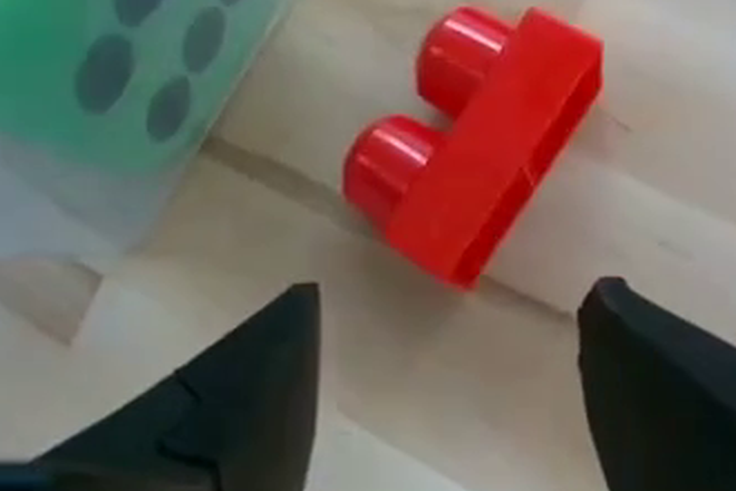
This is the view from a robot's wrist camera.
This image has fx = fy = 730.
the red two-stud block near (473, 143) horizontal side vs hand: Right
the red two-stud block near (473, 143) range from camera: 15.9 cm
